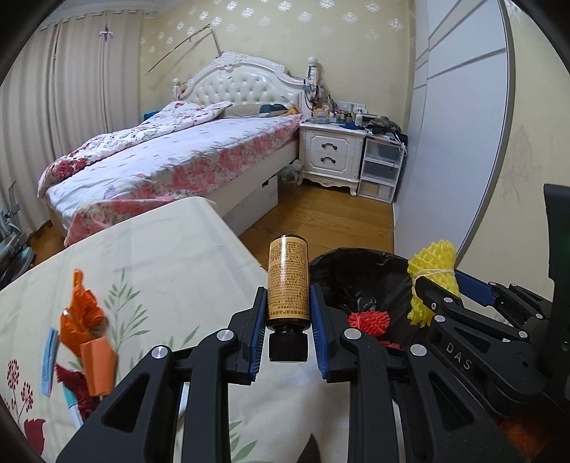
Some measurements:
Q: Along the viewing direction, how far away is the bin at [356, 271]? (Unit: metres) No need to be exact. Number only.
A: 0.39
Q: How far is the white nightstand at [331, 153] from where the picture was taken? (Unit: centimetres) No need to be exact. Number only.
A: 165
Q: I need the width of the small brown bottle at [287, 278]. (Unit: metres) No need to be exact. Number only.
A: 0.02
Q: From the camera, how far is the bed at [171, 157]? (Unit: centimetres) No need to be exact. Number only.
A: 71
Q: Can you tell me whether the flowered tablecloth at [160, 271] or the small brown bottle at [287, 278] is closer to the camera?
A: small brown bottle
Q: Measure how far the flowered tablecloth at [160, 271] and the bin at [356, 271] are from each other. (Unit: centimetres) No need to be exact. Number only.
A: 32
